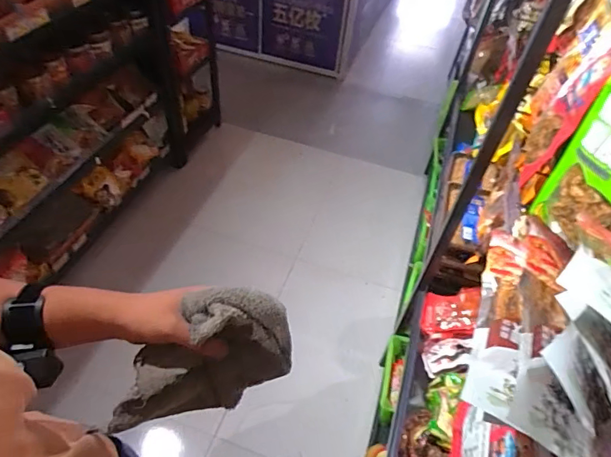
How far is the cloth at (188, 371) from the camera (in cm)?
46.8
